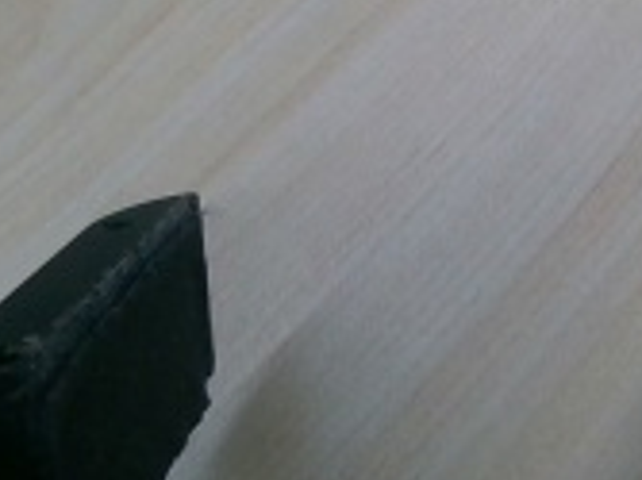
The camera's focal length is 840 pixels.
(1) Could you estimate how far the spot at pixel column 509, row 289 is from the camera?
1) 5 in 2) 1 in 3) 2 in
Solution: 1
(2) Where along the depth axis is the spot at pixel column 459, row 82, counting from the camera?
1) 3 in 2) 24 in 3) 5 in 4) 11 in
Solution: 3
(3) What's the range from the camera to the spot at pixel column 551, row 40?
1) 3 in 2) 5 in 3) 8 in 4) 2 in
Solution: 2
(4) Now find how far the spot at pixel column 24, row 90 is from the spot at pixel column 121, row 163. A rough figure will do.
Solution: 1 in
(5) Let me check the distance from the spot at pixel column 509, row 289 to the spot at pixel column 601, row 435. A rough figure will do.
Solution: 1 in
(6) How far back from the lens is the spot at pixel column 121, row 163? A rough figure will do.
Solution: 5 in
